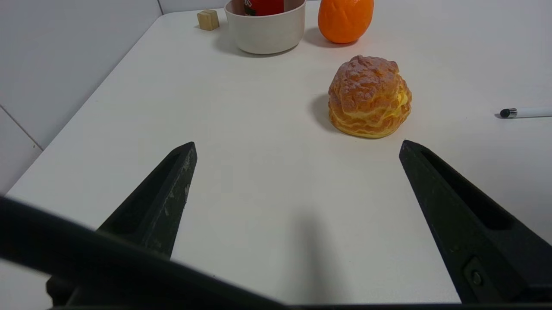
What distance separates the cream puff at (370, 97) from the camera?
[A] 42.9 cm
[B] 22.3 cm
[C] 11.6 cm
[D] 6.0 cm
B
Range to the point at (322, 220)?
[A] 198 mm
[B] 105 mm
A
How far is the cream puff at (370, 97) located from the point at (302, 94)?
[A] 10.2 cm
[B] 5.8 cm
A
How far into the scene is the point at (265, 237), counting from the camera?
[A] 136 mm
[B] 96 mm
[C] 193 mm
C
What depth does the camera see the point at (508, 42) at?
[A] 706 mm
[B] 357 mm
B
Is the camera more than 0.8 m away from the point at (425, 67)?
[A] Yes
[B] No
B
